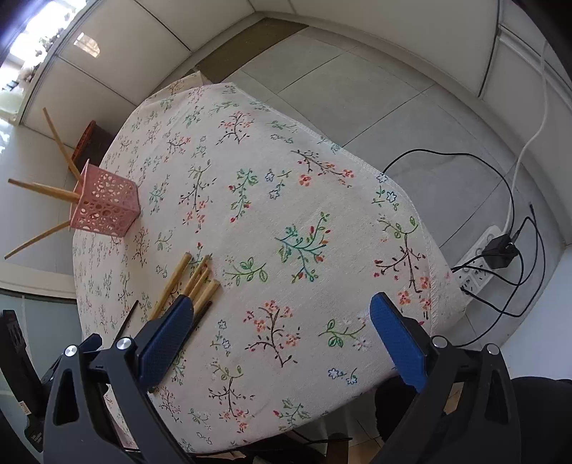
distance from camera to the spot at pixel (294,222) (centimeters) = 17.8
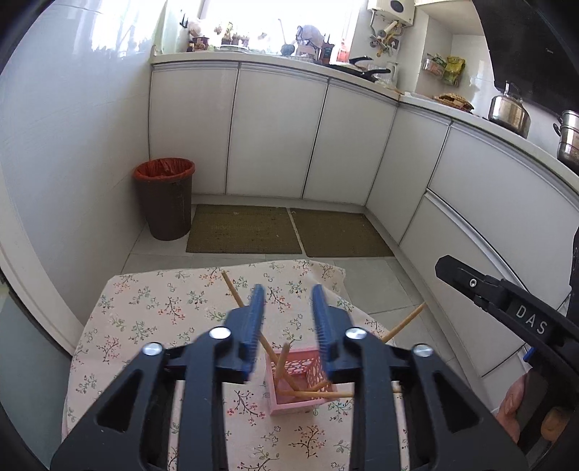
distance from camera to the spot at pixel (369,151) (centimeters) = 107.1
